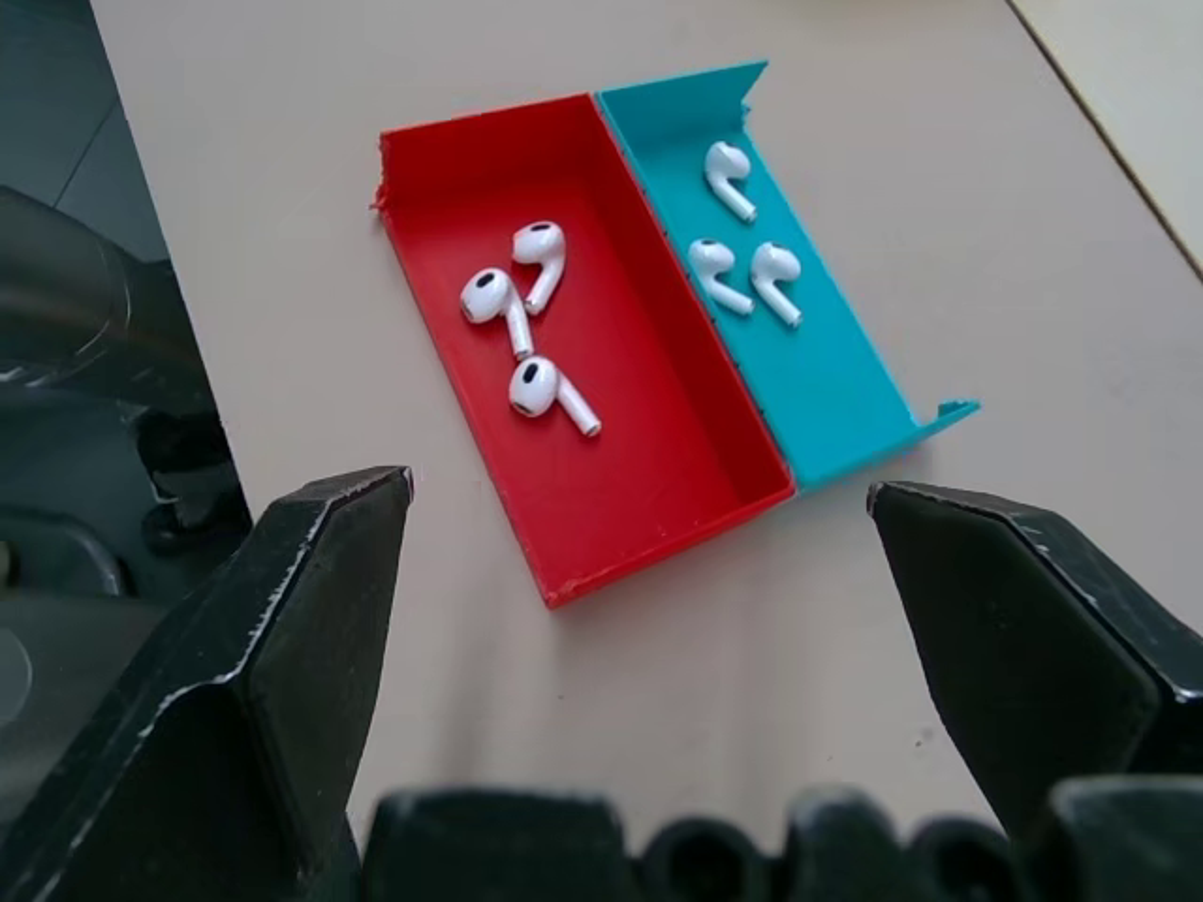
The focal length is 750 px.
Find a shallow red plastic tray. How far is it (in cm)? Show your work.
Location: (683, 465)
Endpoints: (450, 379), (681, 274)
Apparent size = √((681 - 450)² + (379 - 274)²) = 254 px
Physical size ≈ 7.8 cm
Depth = focal length × physical size / apparent size = 750 × 7.8 / 254 = 23.0 cm
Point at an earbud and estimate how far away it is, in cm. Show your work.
Location: (491, 295)
Endpoints: (470, 279), (531, 340)
Apparent size = √((531 - 470)² + (340 - 279)²) = 86 px
Physical size ≈ 2.6 cm
Depth = focal length × physical size / apparent size = 750 × 2.6 / 86 = 22.7 cm
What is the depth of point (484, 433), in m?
0.223
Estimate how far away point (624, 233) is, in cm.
24.8
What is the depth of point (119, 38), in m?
0.248
